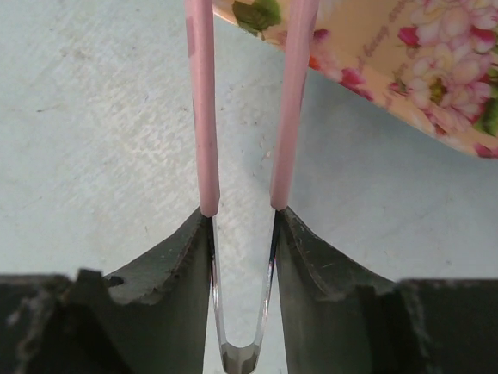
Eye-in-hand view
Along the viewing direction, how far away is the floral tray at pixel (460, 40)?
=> 5.5in
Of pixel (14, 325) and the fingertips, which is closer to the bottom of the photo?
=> pixel (14, 325)
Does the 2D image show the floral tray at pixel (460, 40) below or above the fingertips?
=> above
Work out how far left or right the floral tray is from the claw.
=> right by 3.3in
